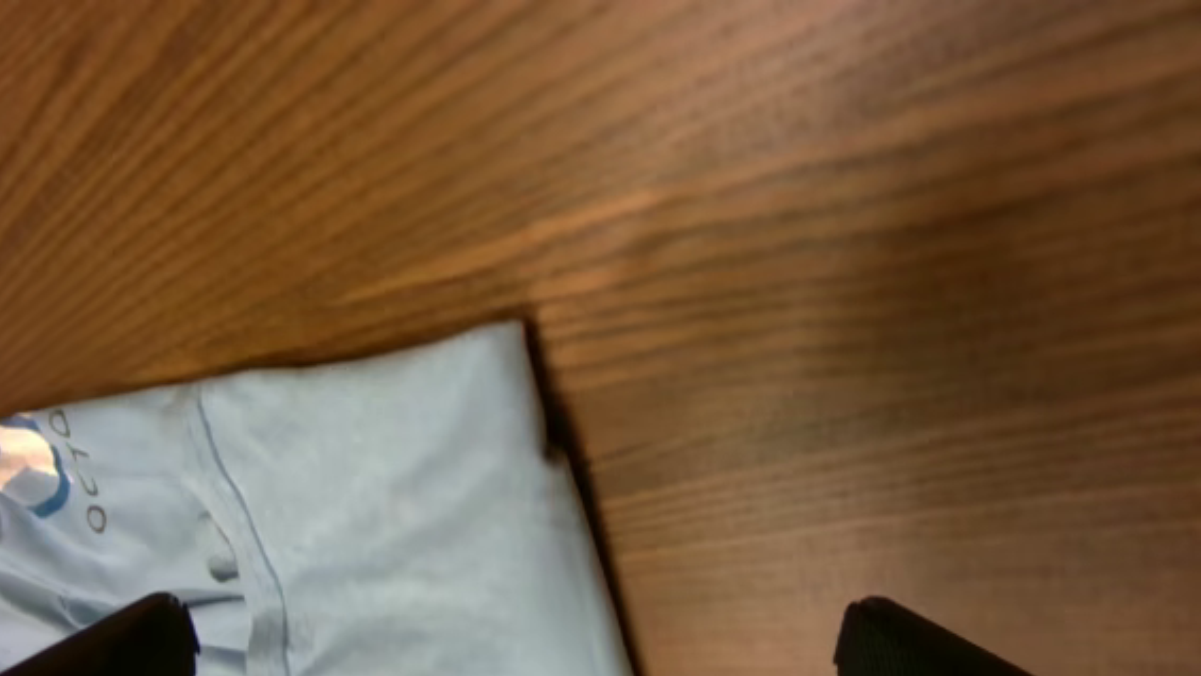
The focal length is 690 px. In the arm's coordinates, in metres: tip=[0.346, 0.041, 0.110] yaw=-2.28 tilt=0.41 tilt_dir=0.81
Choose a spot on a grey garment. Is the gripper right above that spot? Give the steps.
Grey garment: pixel (339, 498)
Spot straight below the gripper: (683, 350)
Error right in the picture ≈ -0.118 m
Error up in the picture ≈ -0.072 m
Picture right, in the arm's axes = (cos(yaw), sin(yaw)) = (cos(-2.28), sin(-2.28)) = (-0.651, -0.759)
Picture up, in the arm's axes = (-sin(yaw), cos(yaw)) = (0.759, -0.651)
Move = error right · picture right + error up · picture up = -0.118 · (-0.651, -0.759) + (-0.072) · (0.759, -0.651) = (0.022, 0.136) m
New position = tip + move = (0.346, 0.041) + (0.022, 0.136) = (0.368, 0.177) m
Length of the move = √(0.022² + 0.136²) = 0.138 m
Lined up (within 0.02 m)? 0.138 ≥ 0.02, so no
